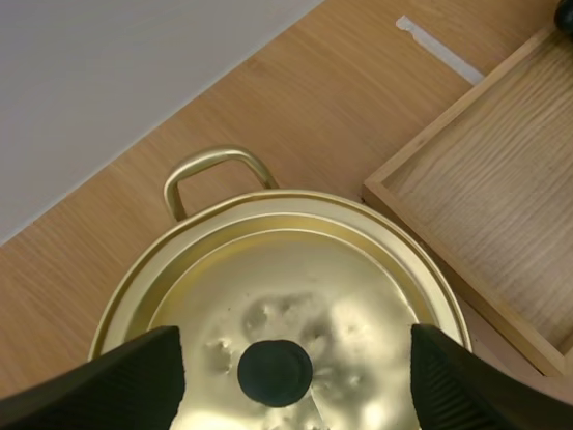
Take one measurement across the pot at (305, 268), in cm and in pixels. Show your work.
Real size ≈ 16.1 cm
Opposite edges: (102, 319), (462, 319)
Size in the image = 462 - 102 = 360 px
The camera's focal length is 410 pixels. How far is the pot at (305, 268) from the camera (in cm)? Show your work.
Distance = focal length * real size / size in the image = 410 * 16.1 / 360 = 18.3 cm
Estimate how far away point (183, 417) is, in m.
0.168
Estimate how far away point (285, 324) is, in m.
0.178
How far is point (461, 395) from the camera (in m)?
0.080
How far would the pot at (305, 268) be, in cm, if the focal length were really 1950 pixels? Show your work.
Distance = focal length * real size / size in the image = 1950 * 16.1 / 360 = 87.2 cm
